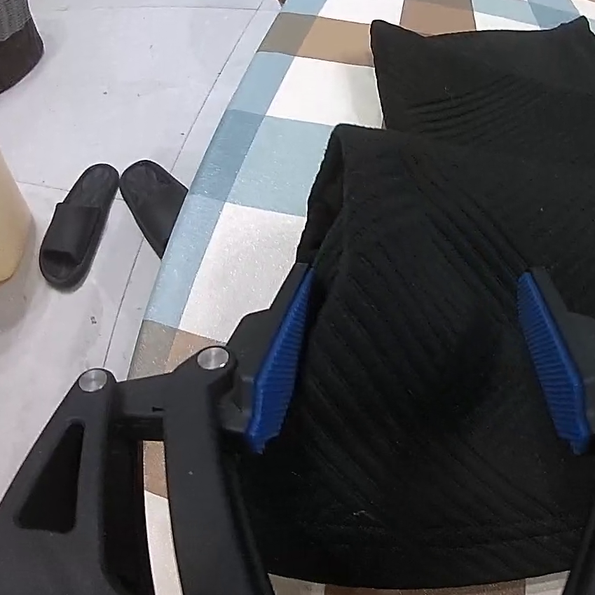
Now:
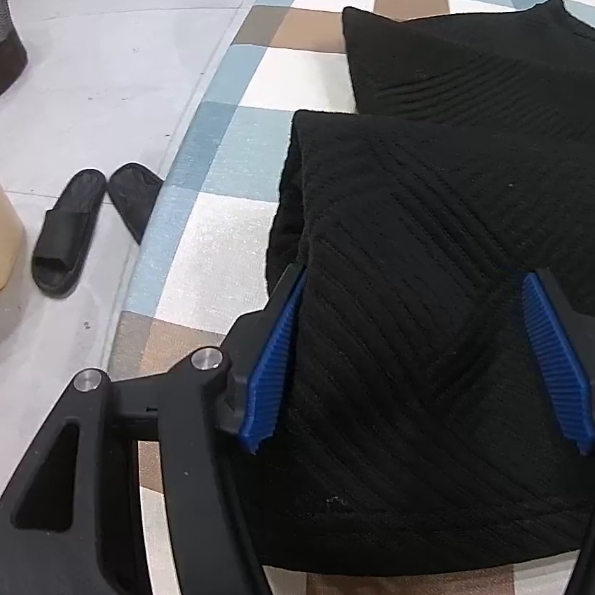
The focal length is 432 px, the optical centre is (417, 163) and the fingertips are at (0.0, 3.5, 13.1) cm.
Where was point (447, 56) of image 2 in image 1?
[473, 74]
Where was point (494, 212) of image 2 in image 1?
[525, 236]
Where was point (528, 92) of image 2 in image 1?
[553, 114]
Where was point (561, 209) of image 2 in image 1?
[588, 235]
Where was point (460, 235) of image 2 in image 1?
[494, 260]
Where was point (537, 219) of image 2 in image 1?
[566, 244]
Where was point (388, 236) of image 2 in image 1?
[421, 262]
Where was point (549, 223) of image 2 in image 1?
[577, 248]
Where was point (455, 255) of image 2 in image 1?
[484, 282]
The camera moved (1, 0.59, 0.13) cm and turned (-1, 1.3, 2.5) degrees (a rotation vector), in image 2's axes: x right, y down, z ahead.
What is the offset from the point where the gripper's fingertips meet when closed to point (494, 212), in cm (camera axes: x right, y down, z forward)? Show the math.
In image 1: (525, 236)
Lens distortion: too large to triangulate
Depth ≈ 15.3 cm
Right of the camera = (x − centre x) × depth ÷ focal length = (494 − 417) × 15.3 ÷ 432 = 2.7 cm
Down from the camera = (y − centre y) × depth ÷ focal length = (212 − 163) × 15.3 ÷ 432 = 1.7 cm
From the fingertips = (right, down, depth) − fingertips = (2.7, 1.7, 15.3) − (0.0, 3.5, 13.1) = (2.7, -1.8, 2.2) cm
Between the fingers? no
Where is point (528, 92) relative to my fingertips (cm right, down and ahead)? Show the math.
In image 1: (553, 114)
Lens distortion: too large to triangulate
Depth ≈ 28.5 cm
Right of the camera ≈ 7.6 cm
Down from the camera ≈ -4.8 cm
From the fingertips = (right, down, depth) − fingertips = (7.6, -4.8, 28.5) − (0.0, 3.5, 13.1) = (7.6, -8.3, 15.4) cm
Between the fingers? no
